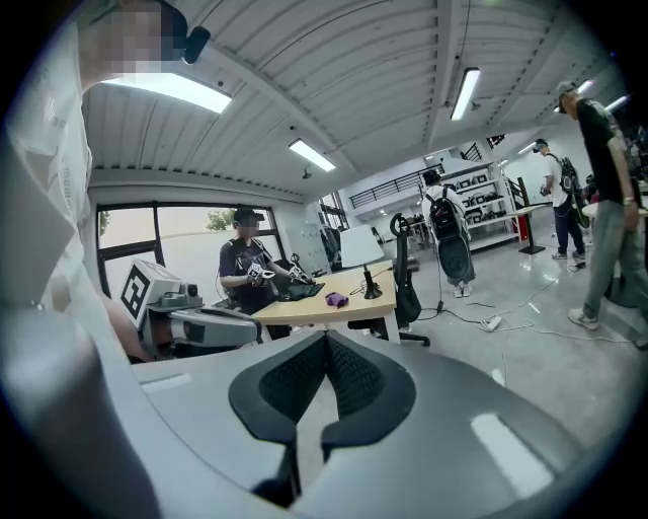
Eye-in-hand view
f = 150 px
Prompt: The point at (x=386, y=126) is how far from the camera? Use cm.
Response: about 215.6 cm

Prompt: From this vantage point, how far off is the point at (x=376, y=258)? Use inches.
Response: about 25.7 in

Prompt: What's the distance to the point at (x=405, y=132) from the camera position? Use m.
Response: about 2.463 m

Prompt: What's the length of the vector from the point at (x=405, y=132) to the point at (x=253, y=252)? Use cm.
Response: about 364.3 cm

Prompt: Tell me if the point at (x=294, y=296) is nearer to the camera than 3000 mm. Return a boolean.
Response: true

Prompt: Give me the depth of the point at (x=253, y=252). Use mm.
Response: about 1195 mm

